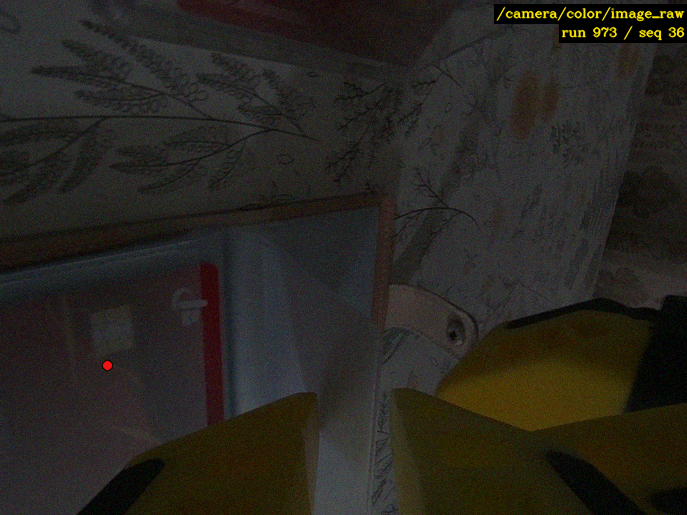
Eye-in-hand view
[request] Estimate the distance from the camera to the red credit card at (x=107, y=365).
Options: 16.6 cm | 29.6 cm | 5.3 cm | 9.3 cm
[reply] 9.3 cm
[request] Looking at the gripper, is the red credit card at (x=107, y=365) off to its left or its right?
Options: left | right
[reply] left
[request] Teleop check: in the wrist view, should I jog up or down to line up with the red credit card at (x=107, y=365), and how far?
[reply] 0.9 cm up
